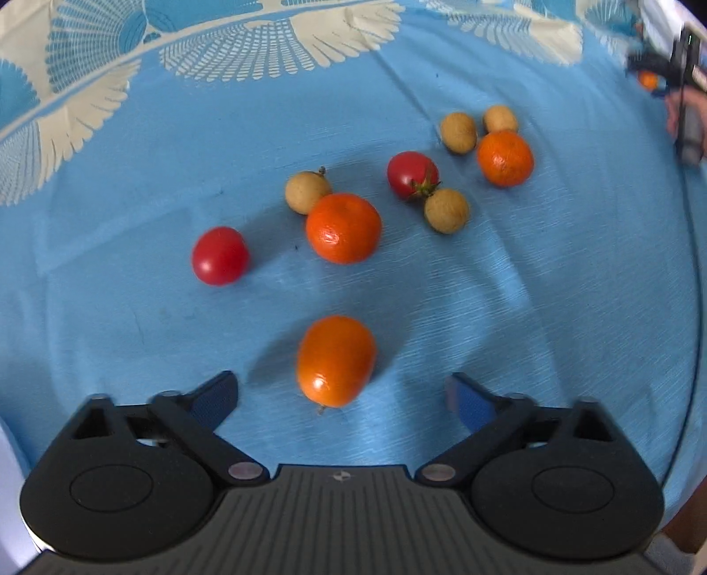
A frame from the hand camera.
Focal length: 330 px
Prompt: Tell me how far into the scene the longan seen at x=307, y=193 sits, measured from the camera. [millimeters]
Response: Maybe 168 mm.

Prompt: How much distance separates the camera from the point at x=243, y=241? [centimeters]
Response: It's 15.8 cm away.

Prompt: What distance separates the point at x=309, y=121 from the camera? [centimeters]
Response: It's 20.3 cm away.

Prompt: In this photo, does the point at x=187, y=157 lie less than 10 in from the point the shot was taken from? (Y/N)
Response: Y.

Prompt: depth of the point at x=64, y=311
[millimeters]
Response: Somewhere near 163 mm.

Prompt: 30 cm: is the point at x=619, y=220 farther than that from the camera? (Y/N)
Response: N.

